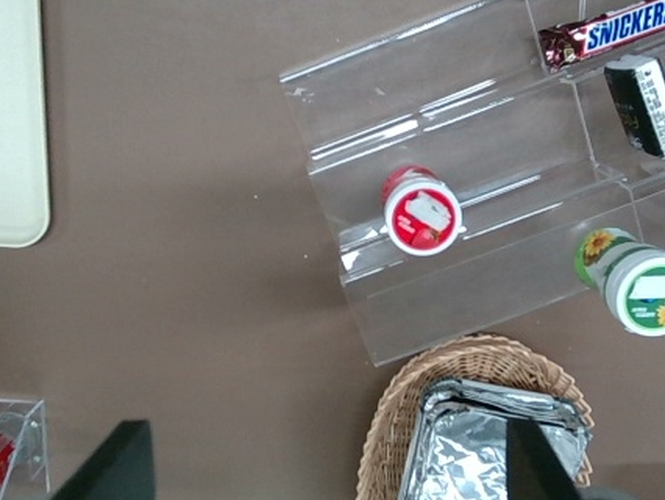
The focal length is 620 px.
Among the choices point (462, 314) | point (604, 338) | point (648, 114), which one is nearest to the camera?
point (648, 114)

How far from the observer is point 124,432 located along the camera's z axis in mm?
136

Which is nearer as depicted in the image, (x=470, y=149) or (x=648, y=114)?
(x=648, y=114)

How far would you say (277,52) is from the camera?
55.5 cm

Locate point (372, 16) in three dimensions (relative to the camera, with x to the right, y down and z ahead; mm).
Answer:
(35, -209, 541)

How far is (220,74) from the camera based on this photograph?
56.5cm

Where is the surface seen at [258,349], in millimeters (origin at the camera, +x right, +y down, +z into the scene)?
(-75, 100, 644)

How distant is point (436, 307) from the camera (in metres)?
0.502

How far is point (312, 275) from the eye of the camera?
24.41 inches

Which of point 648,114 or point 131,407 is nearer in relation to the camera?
point 648,114

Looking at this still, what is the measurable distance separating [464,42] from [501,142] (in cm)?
10.0

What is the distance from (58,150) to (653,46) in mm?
546

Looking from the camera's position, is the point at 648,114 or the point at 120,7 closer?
the point at 648,114

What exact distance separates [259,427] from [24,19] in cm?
44.9

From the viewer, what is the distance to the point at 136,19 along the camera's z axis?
554 mm

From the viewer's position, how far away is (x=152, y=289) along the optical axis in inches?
24.85

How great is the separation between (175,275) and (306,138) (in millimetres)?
190

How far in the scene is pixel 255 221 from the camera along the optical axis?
1.987 ft

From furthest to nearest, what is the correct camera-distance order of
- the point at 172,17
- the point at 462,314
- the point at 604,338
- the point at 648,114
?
the point at 604,338 → the point at 172,17 → the point at 462,314 → the point at 648,114

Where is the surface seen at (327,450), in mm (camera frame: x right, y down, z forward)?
(-5, 213, 677)

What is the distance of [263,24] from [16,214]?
0.296 meters

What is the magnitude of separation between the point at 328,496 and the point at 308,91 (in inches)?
16.98

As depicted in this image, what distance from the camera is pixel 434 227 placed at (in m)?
0.409
